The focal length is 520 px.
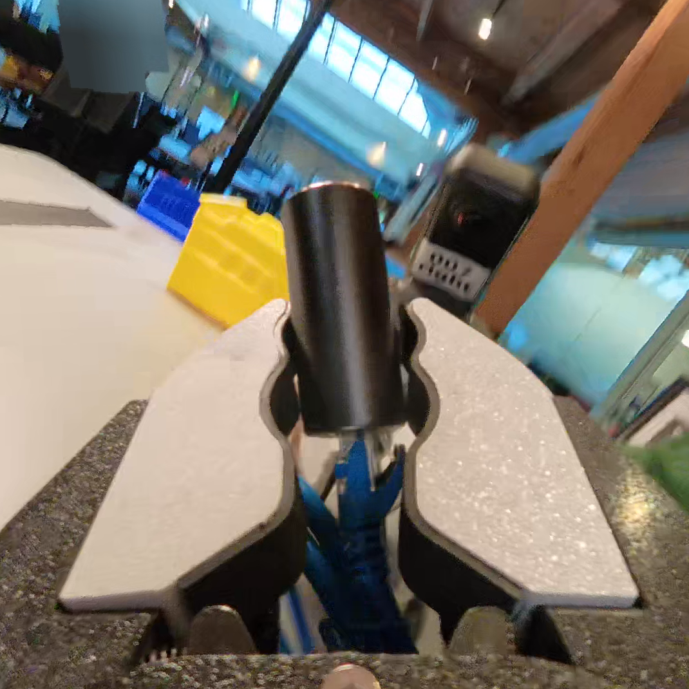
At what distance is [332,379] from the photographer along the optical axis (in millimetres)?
100

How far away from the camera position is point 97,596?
0.062m

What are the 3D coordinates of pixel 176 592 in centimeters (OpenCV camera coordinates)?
(-2.0, 3.0, 6.3)

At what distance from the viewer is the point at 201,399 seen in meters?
0.094

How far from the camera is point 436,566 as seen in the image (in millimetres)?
70

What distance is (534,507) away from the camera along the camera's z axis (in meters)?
0.073

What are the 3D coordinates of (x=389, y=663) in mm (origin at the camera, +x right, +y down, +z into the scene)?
(5, 35, 56)

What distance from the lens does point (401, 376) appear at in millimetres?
105

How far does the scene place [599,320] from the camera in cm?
399.2

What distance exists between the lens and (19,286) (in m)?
0.367

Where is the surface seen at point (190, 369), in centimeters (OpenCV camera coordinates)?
(-3.0, 0.5, 10.1)

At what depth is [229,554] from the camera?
0.218ft
